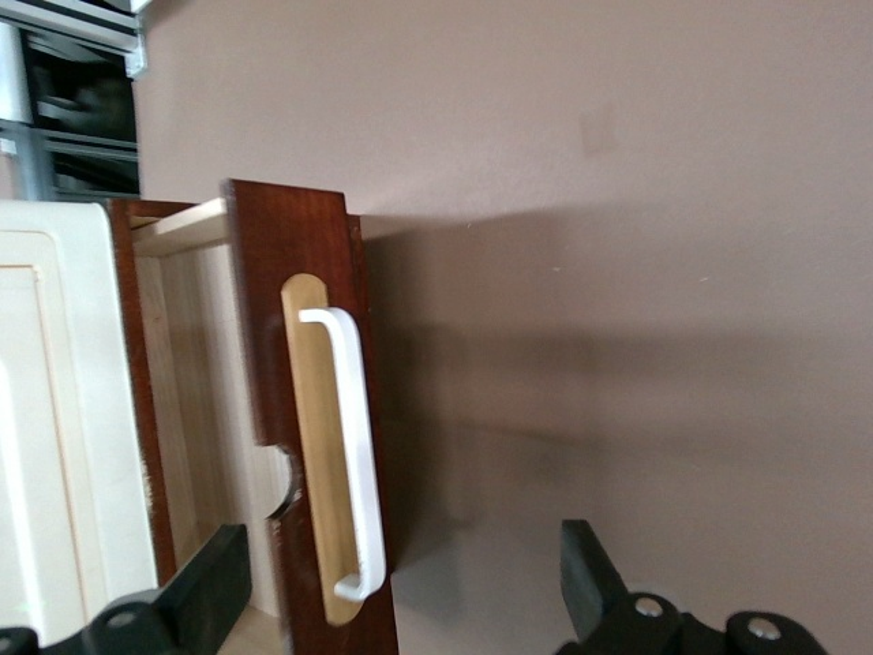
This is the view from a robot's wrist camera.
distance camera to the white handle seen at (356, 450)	28 centimeters.
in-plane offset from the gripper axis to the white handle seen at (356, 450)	3 centimeters to the left, 3 centimeters down.
